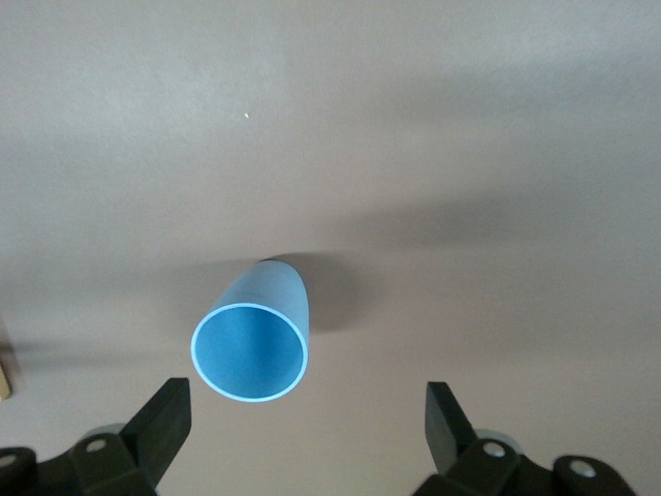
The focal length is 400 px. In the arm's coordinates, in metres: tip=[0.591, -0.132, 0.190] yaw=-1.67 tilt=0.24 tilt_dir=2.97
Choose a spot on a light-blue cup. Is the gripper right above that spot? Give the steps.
Light-blue cup: at (249, 346)
Spot straight below the gripper: (325, 250)
Offset right in the image ≈ -0.063 m
Offset up in the image ≈ -0.067 m
Image right, in the arm's axes = (cos(yaw), sin(yaw)) = (cos(-1.67), sin(-1.67)) = (-0.099, -0.995)
Image up, in the arm's axes = (-sin(yaw), cos(yaw)) = (0.995, -0.099)
Move = offset right × image right + offset up × image up = -0.063 × (-0.099, -0.995) + (-0.067) × (0.995, -0.099) = (-0.060, 0.069) m
Target = tip + move = (0.591, -0.132) + (-0.060, 0.069) = (0.531, -0.063) m
Length of the move = √((-0.060)² + 0.069²) = 0.091 m
Lined up (within 0.02 m)? 0.091 ≥ 0.02, so no
